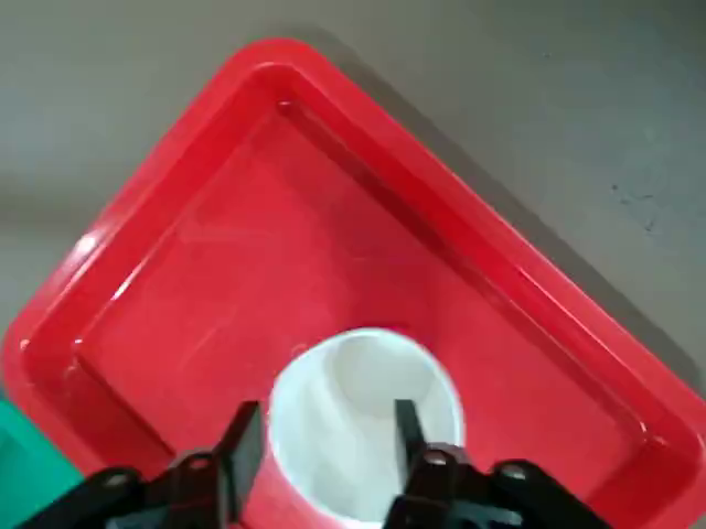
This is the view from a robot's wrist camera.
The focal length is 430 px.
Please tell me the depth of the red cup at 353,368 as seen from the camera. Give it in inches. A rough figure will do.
~8 inches.

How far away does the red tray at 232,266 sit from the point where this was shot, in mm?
~259 millimetres.

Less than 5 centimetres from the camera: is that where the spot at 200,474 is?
No.

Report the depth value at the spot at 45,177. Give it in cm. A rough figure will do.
~27 centimetres.

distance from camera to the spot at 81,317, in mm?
~256 millimetres.

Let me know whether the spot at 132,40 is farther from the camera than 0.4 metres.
No.

